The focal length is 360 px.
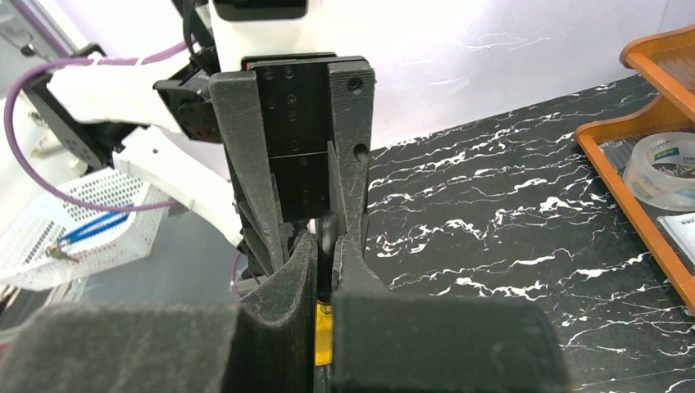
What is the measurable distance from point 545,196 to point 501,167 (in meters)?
0.097

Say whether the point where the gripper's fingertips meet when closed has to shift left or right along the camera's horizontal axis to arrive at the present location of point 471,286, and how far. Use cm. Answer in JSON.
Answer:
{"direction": "right", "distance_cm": 18.1}

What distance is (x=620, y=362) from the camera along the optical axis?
0.390m

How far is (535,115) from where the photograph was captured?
69.8cm

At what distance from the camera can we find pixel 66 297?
714mm

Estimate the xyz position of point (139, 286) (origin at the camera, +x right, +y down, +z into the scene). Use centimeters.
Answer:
(-40.1, 16.7, 67.9)

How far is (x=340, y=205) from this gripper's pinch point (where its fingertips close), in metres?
0.031

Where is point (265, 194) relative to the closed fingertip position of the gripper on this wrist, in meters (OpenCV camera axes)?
(-0.031, -0.020, 0.021)

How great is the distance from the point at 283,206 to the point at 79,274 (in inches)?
29.38

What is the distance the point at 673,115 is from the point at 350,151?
63.4cm

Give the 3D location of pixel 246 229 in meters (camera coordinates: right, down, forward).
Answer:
(-0.062, 0.018, 0.216)

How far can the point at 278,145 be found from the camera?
190 mm

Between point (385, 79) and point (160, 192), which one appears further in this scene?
point (160, 192)

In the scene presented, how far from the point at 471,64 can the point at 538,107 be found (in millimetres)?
162

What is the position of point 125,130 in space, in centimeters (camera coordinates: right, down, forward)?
(-27.8, -8.7, 44.1)

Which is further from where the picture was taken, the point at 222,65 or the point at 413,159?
the point at 413,159

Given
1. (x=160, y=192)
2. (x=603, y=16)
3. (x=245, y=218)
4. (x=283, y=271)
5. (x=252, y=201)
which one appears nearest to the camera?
(x=283, y=271)

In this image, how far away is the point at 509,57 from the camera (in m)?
0.699

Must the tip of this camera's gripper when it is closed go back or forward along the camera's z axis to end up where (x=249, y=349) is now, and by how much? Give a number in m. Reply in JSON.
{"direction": "back", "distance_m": 0.106}

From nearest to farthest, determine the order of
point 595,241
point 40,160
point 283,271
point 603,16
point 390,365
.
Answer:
1. point 390,365
2. point 283,271
3. point 595,241
4. point 603,16
5. point 40,160

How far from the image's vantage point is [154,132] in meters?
0.462

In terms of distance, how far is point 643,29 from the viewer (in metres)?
0.689

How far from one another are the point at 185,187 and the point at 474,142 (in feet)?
1.727

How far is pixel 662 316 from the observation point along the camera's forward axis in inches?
16.06

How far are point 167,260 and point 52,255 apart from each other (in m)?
0.184

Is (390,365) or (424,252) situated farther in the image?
(424,252)

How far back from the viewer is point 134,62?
0.343m
